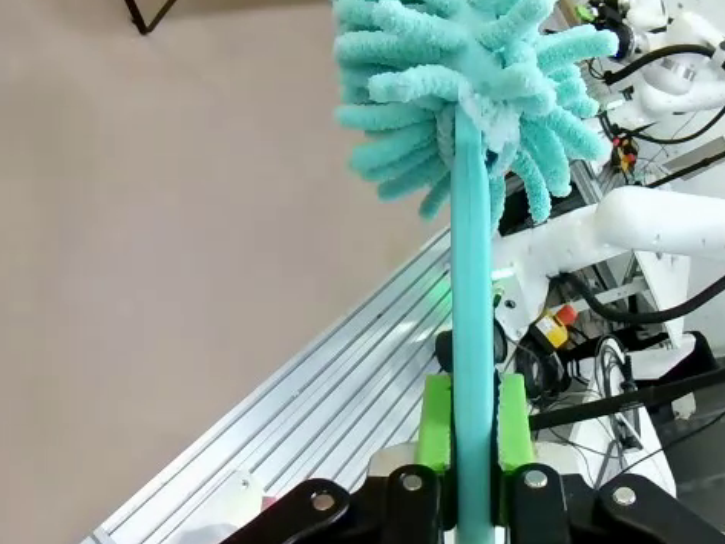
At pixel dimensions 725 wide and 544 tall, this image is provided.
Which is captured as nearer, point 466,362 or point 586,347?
point 466,362

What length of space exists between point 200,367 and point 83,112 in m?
0.261

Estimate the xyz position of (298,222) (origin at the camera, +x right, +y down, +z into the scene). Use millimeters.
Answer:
(-73, -55, 622)

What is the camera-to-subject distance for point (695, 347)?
7.293 ft

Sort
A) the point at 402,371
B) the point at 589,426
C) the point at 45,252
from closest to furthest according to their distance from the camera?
the point at 45,252, the point at 402,371, the point at 589,426

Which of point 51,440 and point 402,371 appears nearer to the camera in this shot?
point 51,440

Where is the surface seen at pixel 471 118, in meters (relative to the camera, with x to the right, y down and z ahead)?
(0.028, -0.039, 0.136)

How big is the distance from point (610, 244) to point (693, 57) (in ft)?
1.382

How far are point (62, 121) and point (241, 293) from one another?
0.790ft

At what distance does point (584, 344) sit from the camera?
124.1cm

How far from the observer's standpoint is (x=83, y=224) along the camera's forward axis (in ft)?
1.442

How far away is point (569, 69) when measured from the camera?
14.9cm

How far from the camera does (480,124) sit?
5.38 inches

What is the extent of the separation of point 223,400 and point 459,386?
1.317 feet

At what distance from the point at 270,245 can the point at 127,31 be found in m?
0.283

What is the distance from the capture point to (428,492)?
99 mm

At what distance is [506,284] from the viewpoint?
1058 millimetres

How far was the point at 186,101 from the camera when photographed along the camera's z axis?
557mm

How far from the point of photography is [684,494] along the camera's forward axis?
273.7cm

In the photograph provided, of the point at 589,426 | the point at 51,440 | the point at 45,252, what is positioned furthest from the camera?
the point at 589,426

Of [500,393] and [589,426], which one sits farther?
[589,426]

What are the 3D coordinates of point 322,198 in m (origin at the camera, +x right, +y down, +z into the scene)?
(-0.048, -0.088, 0.664)

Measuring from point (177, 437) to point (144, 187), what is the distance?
23.0 cm
